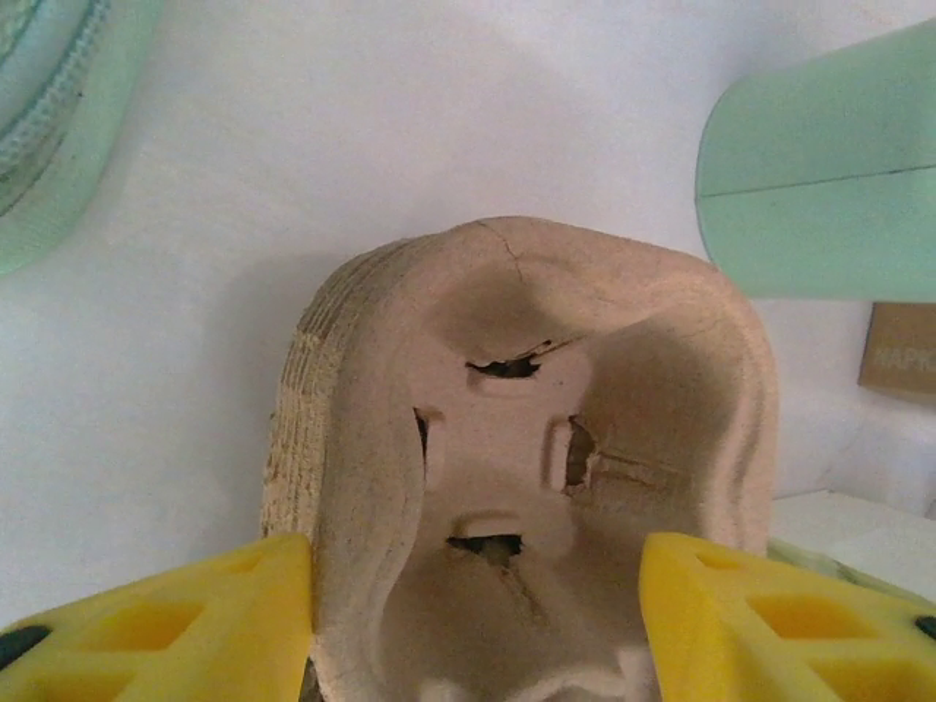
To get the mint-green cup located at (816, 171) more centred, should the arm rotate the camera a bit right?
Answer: yes
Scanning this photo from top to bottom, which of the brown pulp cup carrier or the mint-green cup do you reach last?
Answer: the brown pulp cup carrier
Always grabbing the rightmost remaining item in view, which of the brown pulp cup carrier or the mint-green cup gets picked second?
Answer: the brown pulp cup carrier
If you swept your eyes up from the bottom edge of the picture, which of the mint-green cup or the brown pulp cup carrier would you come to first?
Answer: the brown pulp cup carrier
